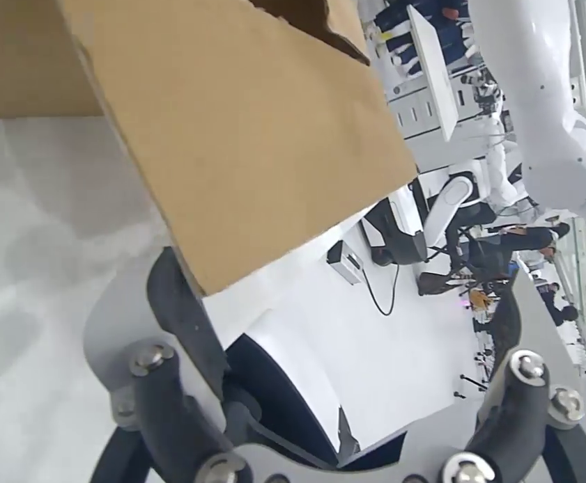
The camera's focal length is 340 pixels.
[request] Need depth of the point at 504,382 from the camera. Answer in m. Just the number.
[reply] 0.070
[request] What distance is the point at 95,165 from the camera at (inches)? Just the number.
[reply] 10.7
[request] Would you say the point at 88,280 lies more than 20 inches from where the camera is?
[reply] No
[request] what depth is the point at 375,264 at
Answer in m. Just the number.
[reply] 2.322
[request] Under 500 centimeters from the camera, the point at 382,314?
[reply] Yes
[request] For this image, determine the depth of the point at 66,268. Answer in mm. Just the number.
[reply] 239
